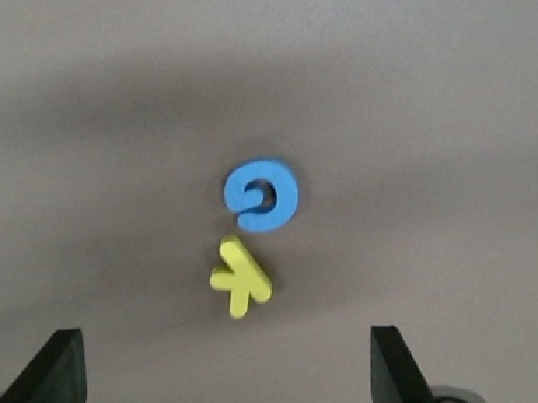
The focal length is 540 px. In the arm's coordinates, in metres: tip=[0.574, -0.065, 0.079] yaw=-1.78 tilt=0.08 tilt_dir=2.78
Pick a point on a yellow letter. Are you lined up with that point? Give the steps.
Yellow letter: pixel (240, 277)
Spot straight below the gripper: (239, 247)
Gap right in the picture ≈ 0.000 m
Gap up in the picture ≈ -0.014 m
Picture right, in the arm's axes = (cos(yaw), sin(yaw)) = (cos(-1.78), sin(-1.78)) = (-0.208, -0.978)
Picture up, in the arm's axes = (-sin(yaw), cos(yaw)) = (0.978, -0.208)
Move = gap right × picture right + gap up × picture up = 0.000 × (-0.208, -0.978) + (-0.014) × (0.978, -0.208) = (-0.014, 0.003) m
Goal = tip + move = (0.574, -0.065) + (-0.014, 0.003) = (0.560, -0.062) m
Distance to move = √((-0.014)² + 0.003²) = 0.014 m
Lined up (within 0.02 m)? 0.014 < 0.02, so yes
